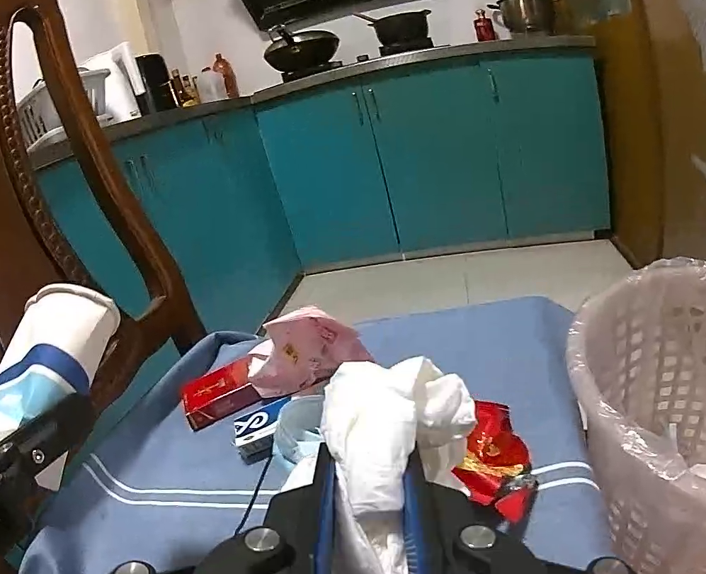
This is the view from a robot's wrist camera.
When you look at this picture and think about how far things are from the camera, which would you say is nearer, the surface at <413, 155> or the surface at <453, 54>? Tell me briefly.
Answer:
Looks like the surface at <453, 54>.
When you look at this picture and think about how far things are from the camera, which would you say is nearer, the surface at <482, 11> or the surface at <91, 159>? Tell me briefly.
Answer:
Looks like the surface at <91, 159>.
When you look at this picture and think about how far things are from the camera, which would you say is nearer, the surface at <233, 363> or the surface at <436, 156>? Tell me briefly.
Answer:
Looks like the surface at <233, 363>.
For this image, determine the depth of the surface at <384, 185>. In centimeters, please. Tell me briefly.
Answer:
Maybe 159 cm.
